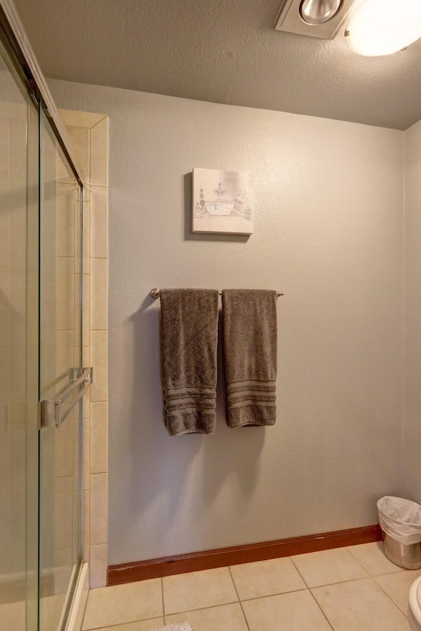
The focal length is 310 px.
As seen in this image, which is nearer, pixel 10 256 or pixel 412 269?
pixel 10 256

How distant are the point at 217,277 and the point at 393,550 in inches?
61.9

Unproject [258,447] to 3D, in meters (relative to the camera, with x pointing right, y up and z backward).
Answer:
(0.23, -0.64, -1.52)

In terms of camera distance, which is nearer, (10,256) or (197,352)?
(10,256)

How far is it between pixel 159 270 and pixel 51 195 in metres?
0.55

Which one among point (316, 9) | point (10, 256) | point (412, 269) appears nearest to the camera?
point (10, 256)

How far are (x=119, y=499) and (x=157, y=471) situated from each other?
197mm

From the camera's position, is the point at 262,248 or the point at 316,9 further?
the point at 262,248

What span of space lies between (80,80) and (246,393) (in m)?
1.52

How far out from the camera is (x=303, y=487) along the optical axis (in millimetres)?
1581

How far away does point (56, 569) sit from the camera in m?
1.01

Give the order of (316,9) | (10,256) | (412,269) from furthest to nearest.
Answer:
(412,269) → (316,9) → (10,256)

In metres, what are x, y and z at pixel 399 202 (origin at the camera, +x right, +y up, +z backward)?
(1.03, 0.61, -1.66)

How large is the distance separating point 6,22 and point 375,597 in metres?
2.21

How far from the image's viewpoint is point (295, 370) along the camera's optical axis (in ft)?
5.10

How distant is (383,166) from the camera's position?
5.36ft

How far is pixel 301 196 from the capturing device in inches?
60.5

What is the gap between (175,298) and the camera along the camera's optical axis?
134cm

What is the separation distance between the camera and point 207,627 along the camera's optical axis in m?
1.20

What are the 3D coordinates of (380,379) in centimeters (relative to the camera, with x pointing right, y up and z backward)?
(91, -34, -165)

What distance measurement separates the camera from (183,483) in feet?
4.77

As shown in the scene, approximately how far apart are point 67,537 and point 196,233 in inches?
51.1

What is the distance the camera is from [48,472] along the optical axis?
94 cm
